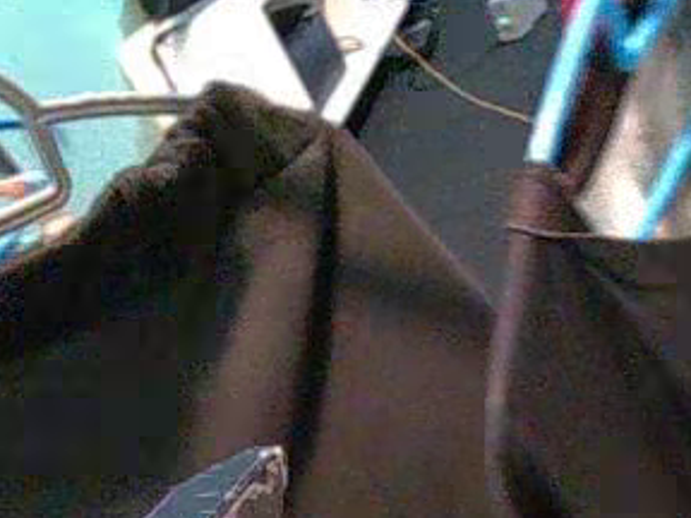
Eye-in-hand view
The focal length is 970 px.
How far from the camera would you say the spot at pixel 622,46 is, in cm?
Around 33.1cm.
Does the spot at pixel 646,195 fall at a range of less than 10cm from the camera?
no
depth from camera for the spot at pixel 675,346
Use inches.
Estimated at 12.9in.
